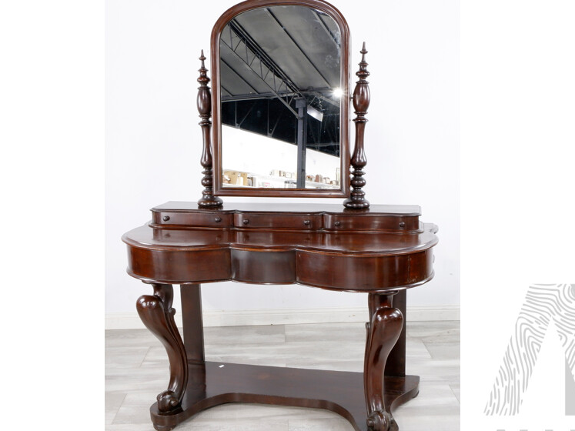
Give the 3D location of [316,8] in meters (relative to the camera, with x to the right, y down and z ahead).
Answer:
(0.12, -0.87, 2.17)

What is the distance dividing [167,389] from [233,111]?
124cm

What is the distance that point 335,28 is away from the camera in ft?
7.08

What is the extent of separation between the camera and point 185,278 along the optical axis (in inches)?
76.6

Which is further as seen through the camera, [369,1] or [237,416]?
[369,1]

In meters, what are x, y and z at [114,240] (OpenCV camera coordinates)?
(-1.06, 0.15, 3.08)

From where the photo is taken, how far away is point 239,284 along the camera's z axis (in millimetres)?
3162

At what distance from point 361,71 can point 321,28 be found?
0.82 ft

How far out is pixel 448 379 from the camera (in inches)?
96.0

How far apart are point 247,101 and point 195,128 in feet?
2.67

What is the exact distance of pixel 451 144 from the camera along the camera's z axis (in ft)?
9.77

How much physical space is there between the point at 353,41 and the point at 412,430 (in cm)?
203

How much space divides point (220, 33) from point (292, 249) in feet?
3.35

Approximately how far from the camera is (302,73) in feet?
7.19

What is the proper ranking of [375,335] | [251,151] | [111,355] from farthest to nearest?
[111,355] → [251,151] → [375,335]

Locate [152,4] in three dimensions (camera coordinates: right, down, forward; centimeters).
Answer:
(-76, -119, 288)

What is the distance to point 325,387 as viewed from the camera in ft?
7.45

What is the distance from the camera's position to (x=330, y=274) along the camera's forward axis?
1840 millimetres

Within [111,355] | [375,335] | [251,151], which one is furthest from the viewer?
[111,355]

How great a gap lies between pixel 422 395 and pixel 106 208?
2.05 metres

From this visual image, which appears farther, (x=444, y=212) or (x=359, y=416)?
(x=444, y=212)

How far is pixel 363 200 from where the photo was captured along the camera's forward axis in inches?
86.7

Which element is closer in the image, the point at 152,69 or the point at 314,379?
the point at 314,379
